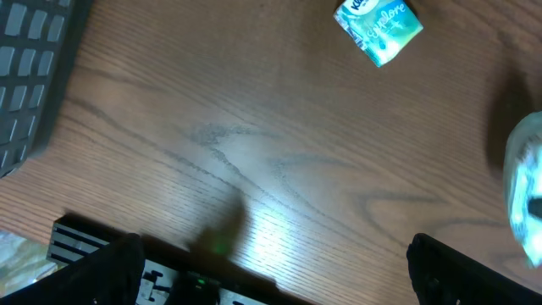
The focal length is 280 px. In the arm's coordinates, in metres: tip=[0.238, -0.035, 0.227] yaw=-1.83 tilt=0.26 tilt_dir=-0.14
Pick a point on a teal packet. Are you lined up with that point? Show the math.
Teal packet: pixel (381, 24)
Going straight down, the gripper lands at: (278, 141)
Error right in the image ≈ 0.100 m
Error up in the image ≈ 0.125 m
Image right, in the arm's axes = (cos(yaw), sin(yaw)) = (cos(-1.83), sin(-1.83)) = (-0.256, -0.967)
Image up, in the arm's axes = (-sin(yaw), cos(yaw)) = (0.967, -0.256)
Move = error right × image right + error up × image up = 0.100 × (-0.256, -0.967) + 0.125 × (0.967, -0.256) = (0.095, -0.129) m
New position = tip + move = (0.238, -0.035) + (0.095, -0.129) = (0.333, -0.164) m
Distance to move = √(0.095² + (-0.129)²) = 0.160 m
Lined up (within 0.02 m)? 0.160 ≥ 0.02, so no
